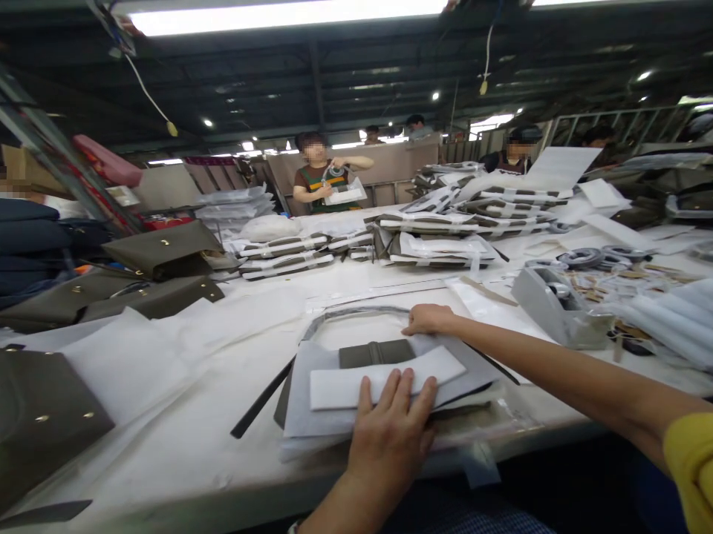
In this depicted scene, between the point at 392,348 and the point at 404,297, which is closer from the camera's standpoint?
the point at 392,348

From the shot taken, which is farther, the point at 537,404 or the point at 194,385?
the point at 194,385

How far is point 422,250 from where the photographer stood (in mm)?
675

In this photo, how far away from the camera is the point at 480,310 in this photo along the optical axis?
20.25 inches

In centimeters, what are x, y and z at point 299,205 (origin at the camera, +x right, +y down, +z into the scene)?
(-61.1, -88.7, 251.0)

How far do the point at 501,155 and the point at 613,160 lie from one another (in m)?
1.491

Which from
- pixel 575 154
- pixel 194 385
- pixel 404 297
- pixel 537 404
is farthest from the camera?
pixel 575 154

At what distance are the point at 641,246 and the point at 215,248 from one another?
1.376 metres

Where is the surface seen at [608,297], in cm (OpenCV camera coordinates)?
(54.7, 8.6, 48.8)

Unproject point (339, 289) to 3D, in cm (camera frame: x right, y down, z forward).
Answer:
(-4.8, 8.9, 68.9)

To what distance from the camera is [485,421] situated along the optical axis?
0.312m

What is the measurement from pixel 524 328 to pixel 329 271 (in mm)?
577

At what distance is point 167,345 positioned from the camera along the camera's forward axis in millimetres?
452

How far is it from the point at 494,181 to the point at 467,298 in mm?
924

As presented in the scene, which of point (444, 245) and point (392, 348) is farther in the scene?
point (444, 245)

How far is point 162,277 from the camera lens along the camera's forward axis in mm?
828

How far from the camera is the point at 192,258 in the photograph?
0.872 m

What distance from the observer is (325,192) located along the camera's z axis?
155.6 cm

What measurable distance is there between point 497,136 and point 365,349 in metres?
3.583

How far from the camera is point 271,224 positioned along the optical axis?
3.797 feet

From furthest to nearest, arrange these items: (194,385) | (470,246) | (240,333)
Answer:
(470,246), (240,333), (194,385)

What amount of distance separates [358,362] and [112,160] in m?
1.564

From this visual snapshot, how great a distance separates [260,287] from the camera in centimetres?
76.4
